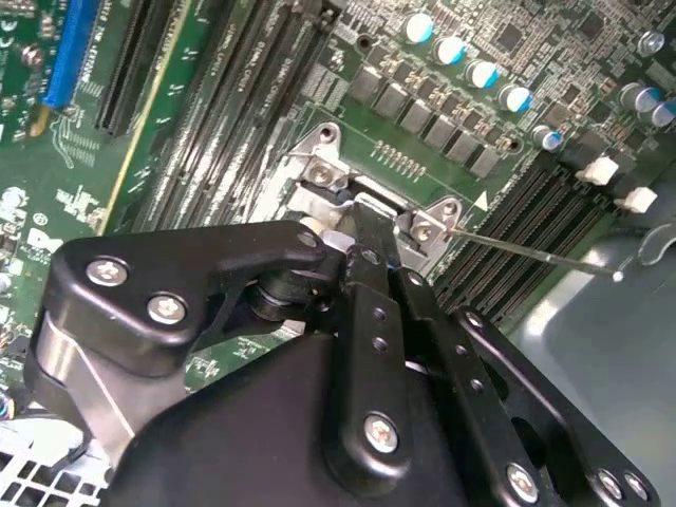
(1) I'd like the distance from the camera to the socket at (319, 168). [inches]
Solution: Roughly 6.1 in from the viewpoint.
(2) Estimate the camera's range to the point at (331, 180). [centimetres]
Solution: It's 15.6 cm away.
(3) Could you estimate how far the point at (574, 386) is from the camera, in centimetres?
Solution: I'd estimate 15.7 cm.
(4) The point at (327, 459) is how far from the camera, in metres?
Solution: About 0.063 m.
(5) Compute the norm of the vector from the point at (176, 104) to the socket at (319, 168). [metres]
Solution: It's about 0.053 m.
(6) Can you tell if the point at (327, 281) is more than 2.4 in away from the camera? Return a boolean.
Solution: True
